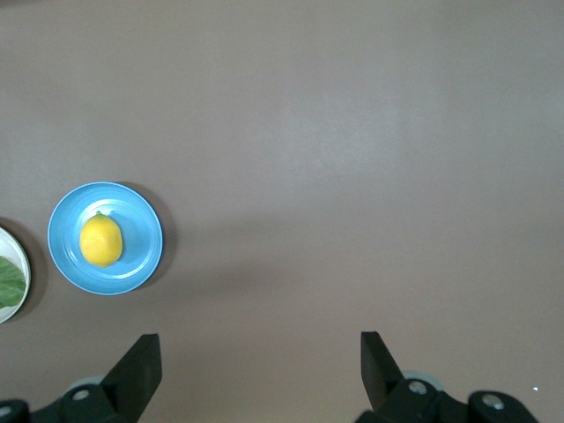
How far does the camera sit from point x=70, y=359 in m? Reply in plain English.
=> 0.633 meters or so.
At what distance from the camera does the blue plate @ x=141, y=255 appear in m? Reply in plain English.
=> It's 0.601 meters away.
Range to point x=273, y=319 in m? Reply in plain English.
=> Roughly 0.623 meters from the viewpoint.
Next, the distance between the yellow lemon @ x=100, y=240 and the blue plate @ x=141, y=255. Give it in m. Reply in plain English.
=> The distance is about 0.077 meters.
